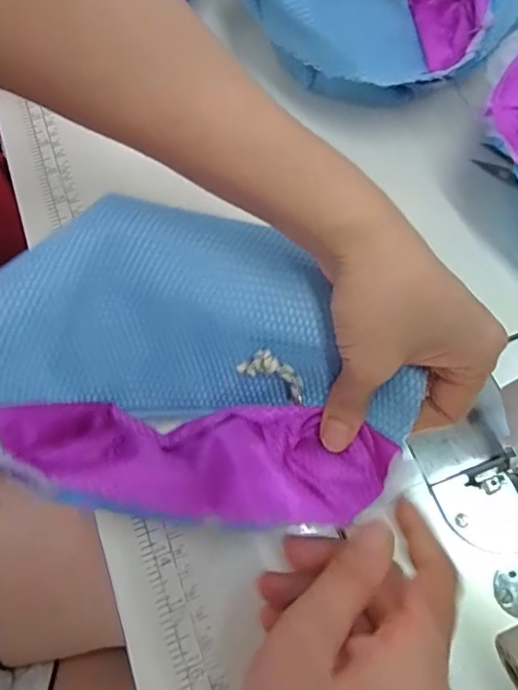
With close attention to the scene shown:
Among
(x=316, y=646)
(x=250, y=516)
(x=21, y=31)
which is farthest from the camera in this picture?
(x=250, y=516)

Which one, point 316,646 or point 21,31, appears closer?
point 21,31

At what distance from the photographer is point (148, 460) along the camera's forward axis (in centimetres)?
23.1

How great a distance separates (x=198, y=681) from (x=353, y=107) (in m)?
0.365

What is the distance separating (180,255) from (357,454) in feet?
0.442

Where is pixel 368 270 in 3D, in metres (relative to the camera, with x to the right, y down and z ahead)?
(0.044, -0.032, 0.209)

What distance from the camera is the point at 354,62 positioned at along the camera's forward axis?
0.987 ft

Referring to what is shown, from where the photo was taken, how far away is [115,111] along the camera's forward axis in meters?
0.191

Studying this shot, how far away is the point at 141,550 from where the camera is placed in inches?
10.97

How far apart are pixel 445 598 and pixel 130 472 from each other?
13.9 cm

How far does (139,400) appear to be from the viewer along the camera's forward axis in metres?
0.275

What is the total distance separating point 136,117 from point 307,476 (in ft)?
0.603

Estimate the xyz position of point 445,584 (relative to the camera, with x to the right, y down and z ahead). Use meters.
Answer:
(0.076, 0.097, 0.224)

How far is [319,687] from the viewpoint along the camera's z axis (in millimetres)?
200

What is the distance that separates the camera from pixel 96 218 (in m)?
0.242

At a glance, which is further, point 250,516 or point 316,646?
point 250,516

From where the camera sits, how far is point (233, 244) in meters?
0.256

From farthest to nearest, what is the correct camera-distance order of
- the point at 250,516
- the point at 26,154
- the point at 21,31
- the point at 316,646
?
the point at 26,154 > the point at 250,516 > the point at 316,646 > the point at 21,31

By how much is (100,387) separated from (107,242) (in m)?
0.075

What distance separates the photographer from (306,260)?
0.860 ft

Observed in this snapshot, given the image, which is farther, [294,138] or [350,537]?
[350,537]

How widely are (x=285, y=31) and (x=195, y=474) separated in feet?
0.877

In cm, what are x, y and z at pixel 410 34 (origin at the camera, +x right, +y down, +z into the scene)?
(9.9, -20.7, 32.2)
